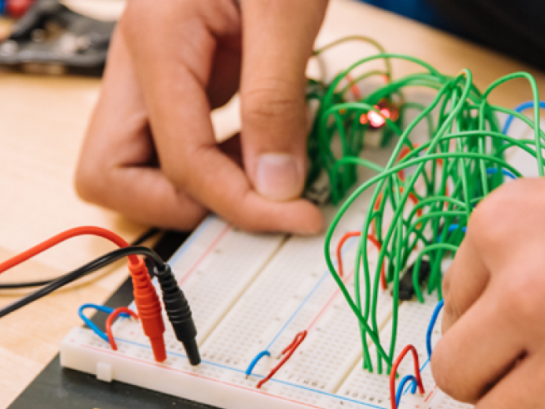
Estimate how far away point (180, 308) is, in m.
0.575
